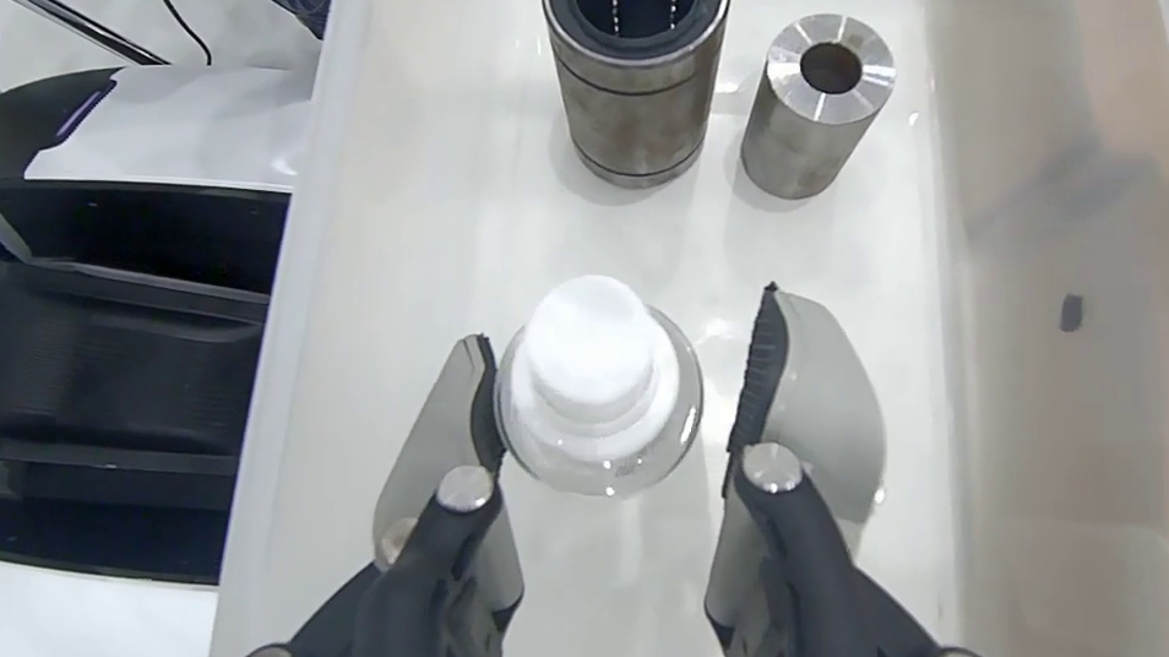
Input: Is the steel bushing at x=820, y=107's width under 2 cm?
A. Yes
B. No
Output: B. No
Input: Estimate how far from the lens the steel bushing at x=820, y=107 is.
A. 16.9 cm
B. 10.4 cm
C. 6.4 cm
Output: A. 16.9 cm
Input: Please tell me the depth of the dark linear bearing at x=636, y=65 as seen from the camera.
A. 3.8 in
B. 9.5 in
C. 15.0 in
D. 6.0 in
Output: D. 6.0 in
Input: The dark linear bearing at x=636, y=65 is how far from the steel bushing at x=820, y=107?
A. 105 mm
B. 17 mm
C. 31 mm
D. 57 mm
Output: D. 57 mm
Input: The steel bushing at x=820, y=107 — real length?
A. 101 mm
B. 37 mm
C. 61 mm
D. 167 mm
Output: C. 61 mm
